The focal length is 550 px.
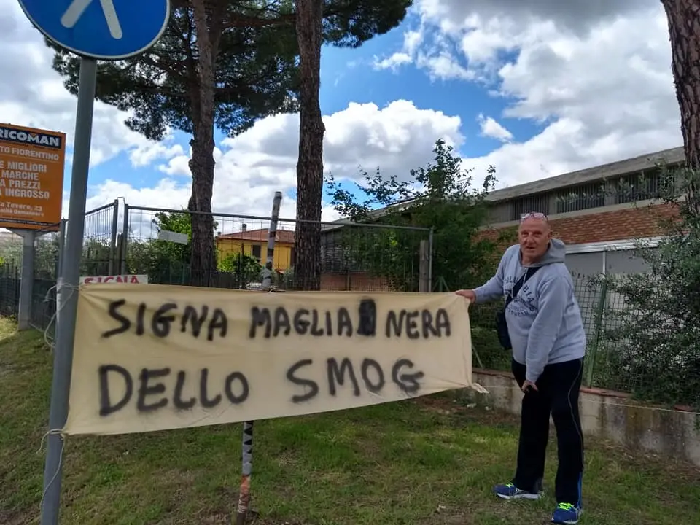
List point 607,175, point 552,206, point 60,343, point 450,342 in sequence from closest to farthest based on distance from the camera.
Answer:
point 60,343 → point 450,342 → point 607,175 → point 552,206

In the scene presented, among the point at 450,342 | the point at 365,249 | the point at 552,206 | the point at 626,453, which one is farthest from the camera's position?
the point at 552,206

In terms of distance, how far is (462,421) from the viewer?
5578 millimetres

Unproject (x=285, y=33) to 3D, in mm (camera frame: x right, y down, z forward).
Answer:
(-1626, -5780, 13844)

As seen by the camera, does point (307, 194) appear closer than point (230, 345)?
No

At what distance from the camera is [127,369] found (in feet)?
9.04

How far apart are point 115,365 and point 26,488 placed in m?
2.20

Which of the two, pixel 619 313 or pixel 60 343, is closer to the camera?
pixel 60 343

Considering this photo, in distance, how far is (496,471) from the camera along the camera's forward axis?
4.10 meters

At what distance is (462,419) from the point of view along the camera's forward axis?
18.5ft

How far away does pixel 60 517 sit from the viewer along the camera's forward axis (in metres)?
3.54

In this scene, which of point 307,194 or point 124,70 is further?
point 124,70

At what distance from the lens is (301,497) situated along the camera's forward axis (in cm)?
360

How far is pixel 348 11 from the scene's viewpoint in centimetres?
1311

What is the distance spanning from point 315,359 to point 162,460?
178cm

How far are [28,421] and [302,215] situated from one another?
474cm

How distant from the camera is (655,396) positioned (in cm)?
458

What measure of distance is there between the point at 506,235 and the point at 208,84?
836cm

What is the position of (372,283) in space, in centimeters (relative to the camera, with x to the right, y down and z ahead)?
(30, 28, 730)

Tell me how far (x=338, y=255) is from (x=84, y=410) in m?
4.83

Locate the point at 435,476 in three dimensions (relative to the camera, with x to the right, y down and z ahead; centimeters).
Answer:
(62, 156, 400)

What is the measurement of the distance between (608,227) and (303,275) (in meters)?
10.2

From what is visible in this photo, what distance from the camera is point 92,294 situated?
8.72ft
